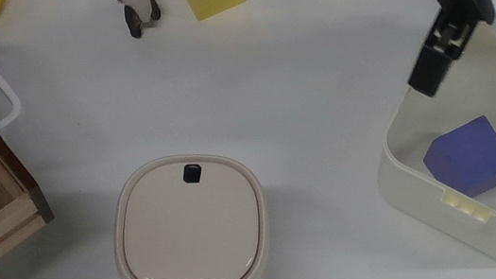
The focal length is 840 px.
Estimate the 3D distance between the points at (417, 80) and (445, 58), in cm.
4.9
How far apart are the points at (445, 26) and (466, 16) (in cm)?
2.4
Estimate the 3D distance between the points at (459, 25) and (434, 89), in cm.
6.3
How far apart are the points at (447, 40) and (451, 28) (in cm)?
1.3
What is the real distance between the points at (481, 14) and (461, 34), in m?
0.03
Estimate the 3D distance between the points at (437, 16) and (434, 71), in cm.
5.2
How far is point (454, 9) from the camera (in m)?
0.69
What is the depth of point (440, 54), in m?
0.70
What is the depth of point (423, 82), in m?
0.74
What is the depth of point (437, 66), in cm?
70.8
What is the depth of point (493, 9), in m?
0.61
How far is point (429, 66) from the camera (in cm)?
71.4
